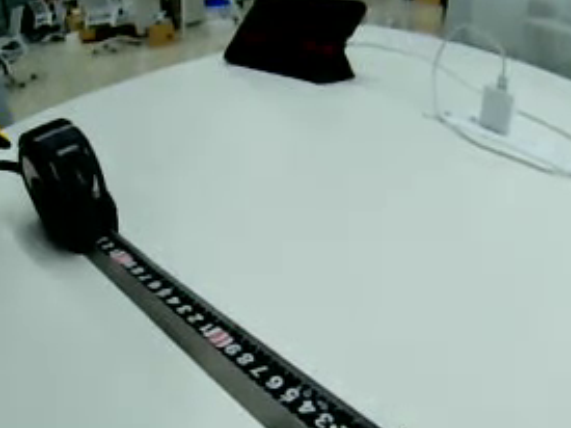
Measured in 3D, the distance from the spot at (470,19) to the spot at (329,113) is 81.3 cm.
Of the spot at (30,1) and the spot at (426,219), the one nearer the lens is the spot at (426,219).
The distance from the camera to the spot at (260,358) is 19.5 cm.
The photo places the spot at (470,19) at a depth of 99.2 cm.
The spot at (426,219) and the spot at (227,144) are 18.9 cm apart.
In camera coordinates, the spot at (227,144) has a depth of 39.0 cm.
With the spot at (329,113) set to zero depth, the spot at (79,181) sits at -17.0 cm.
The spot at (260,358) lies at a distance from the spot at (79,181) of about 17.4 cm.
